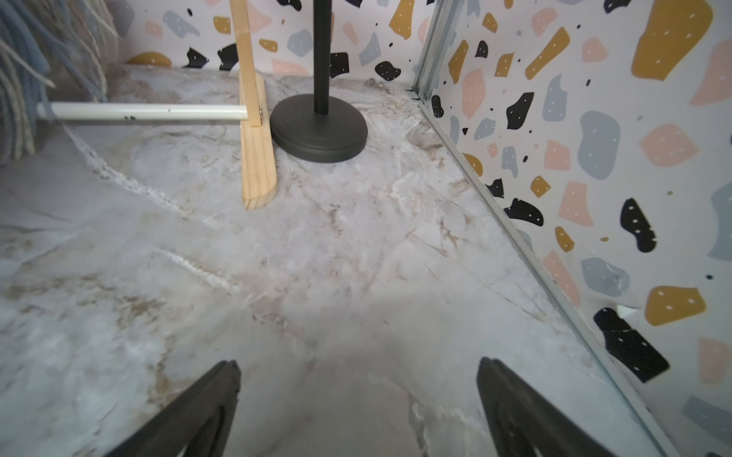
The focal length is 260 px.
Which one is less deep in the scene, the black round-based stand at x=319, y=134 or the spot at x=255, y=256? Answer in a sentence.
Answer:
Comparing the black round-based stand at x=319, y=134 with the spot at x=255, y=256, the nearer to the camera is the spot at x=255, y=256.
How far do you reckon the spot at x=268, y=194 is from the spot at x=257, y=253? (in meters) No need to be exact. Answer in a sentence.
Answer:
distance from the spot at x=268, y=194 to the spot at x=257, y=253 is roughly 0.05 metres
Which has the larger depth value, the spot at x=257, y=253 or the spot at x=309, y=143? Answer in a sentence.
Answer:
Looking at the spot at x=257, y=253 and the spot at x=309, y=143, the one further back is the spot at x=309, y=143.
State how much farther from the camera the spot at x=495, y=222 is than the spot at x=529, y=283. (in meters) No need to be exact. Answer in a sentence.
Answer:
Taking the spot at x=529, y=283 as the reference, the spot at x=495, y=222 is farther away by 0.04 metres.
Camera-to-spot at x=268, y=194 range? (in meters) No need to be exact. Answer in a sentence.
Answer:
The spot at x=268, y=194 appears at a camera distance of 0.22 metres.
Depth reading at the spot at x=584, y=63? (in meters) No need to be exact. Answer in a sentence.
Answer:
The z-distance from the camera to the spot at x=584, y=63 is 0.25 metres.
